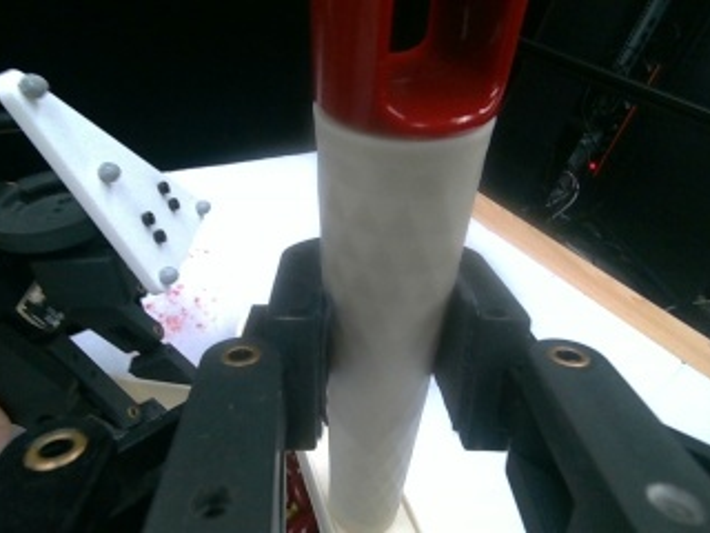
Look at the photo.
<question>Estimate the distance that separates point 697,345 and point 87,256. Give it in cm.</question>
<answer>50cm</answer>
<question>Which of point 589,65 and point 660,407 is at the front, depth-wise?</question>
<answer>point 660,407</answer>
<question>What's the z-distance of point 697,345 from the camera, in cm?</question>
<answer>44cm</answer>
